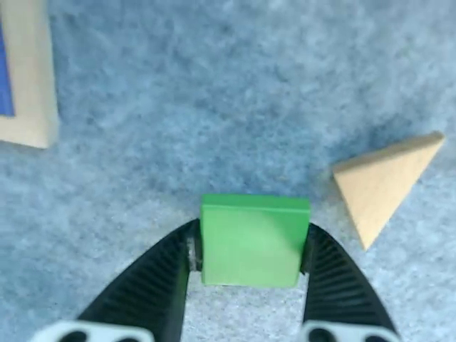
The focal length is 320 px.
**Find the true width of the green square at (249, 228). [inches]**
1.4 in

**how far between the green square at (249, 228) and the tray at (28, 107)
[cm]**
8.2 cm

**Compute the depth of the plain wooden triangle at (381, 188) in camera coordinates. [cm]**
10.9 cm

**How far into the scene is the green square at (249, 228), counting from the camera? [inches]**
4.2 in

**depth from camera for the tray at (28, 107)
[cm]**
10.5 cm

